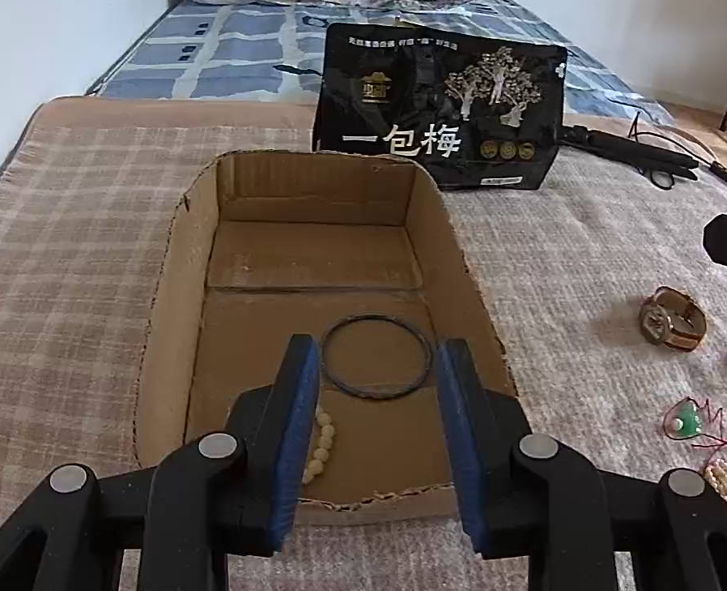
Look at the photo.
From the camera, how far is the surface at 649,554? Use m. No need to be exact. It's 0.06 m away.
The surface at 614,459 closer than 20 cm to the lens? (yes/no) no
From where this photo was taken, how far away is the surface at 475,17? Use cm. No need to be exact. I'd estimate 113 cm.
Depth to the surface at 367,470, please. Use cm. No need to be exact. That's 26 cm.
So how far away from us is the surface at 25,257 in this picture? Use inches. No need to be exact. Looks like 13 in.
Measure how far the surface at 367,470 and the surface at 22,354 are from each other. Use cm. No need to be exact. ~23 cm
